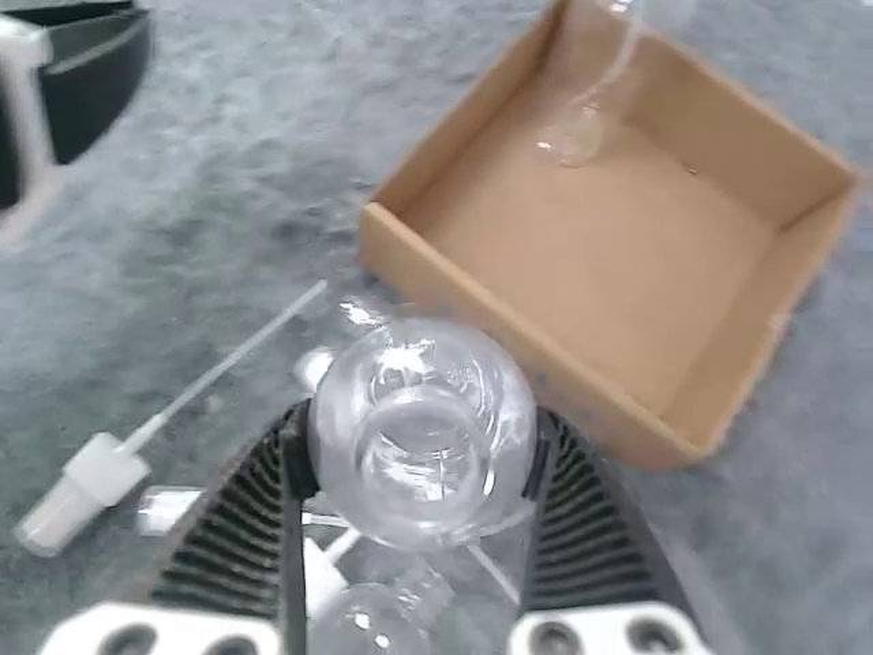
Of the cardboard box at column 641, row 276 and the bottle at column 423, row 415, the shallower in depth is the bottle.
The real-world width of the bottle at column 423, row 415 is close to 44 mm.
